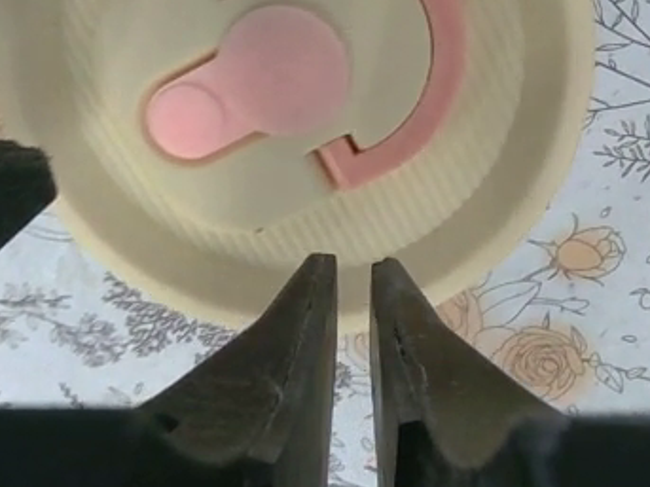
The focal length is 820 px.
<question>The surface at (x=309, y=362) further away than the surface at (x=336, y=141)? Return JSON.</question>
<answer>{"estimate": false}</answer>
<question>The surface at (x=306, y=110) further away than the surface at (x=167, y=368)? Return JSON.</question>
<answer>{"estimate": false}</answer>
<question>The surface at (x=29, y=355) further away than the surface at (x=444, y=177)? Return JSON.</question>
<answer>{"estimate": true}</answer>
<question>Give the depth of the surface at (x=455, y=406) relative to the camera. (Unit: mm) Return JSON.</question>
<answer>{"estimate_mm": 81}</answer>
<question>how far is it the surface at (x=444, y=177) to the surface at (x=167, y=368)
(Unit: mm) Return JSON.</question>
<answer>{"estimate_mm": 134}</answer>
